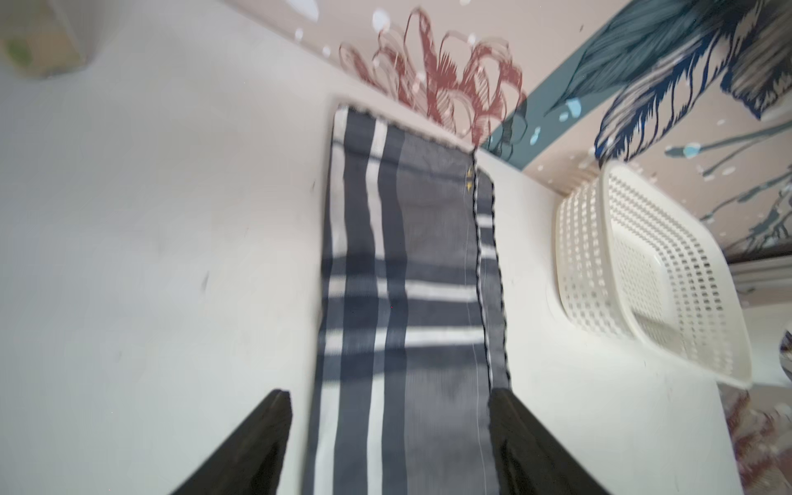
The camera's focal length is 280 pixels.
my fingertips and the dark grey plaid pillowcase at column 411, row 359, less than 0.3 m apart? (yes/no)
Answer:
Yes
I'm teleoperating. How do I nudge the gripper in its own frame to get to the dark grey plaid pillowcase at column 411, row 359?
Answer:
Right 0.018 m, down 0.124 m and forward 0.126 m
